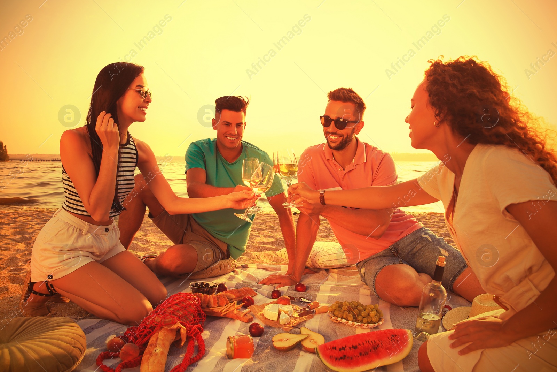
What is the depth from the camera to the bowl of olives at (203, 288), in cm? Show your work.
Opposite edges: (189, 286), (216, 289)
Physical size across the view ≈ 28.8 cm
Apparent size = sqrt((216 - 189)^2 + (289 - 286)^2) = 27 px
Focal length ≈ 330 px
Distance = focal length * physical size / apparent size = 330 * 28.8 / 27 = 352.0 cm
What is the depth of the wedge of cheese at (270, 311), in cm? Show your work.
Opposite edges: (270, 304), (270, 320)
Physical size across the view ≈ 14.3 cm
Apparent size = 320 - 304 = 16 px
Distance = focal length * physical size / apparent size = 330 * 14.3 / 16 = 294.9 cm
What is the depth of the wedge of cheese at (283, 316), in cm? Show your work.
Opposite edges: (282, 305), (285, 324)
Physical size across the view ≈ 16.2 cm
Apparent size = sqrt((285 - 282)^2 + (324 - 305)^2) = 19 px
Distance = focal length * physical size / apparent size = 330 * 16.2 / 19 = 281.4 cm
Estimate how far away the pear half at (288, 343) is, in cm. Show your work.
Opposite edges: (272, 337), (307, 337)
Physical size across the view ≈ 26.7 cm
Apparent size = 307 - 272 = 35 px
Distance = focal length * physical size / apparent size = 330 * 26.7 / 35 = 251.7 cm
